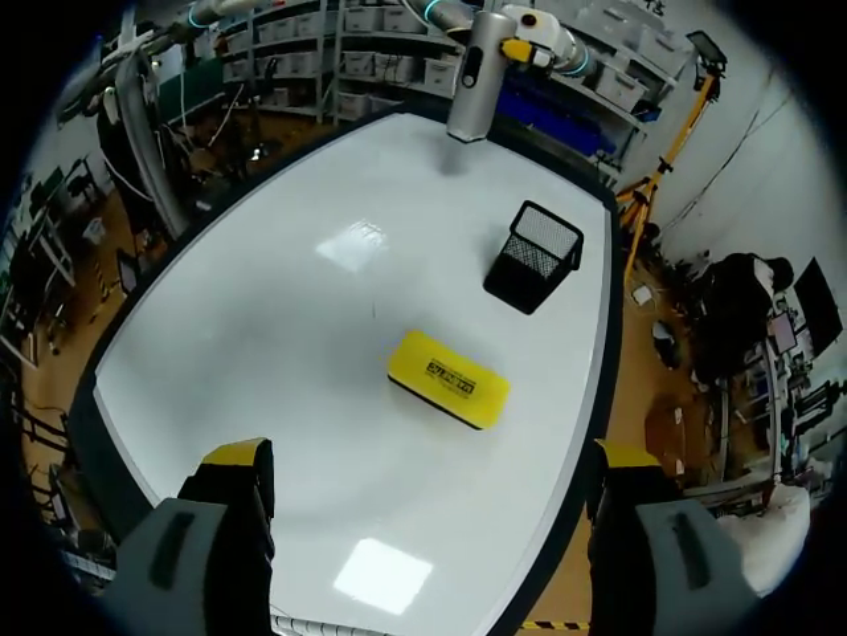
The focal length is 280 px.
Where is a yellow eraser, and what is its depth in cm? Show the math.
Position in the image: (459, 387)
Edge pixels: (395, 351), (500, 409)
Size in pixels = sqrt((500 - 395)^2 + (409 - 351)^2) = 120 px
Real size: about 10.9 cm
Distance = focal length * real size / size in pixels = 280 * 10.9 / 120 = 25.4 cm
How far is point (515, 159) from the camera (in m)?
0.535
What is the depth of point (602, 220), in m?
0.487
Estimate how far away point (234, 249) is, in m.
0.302
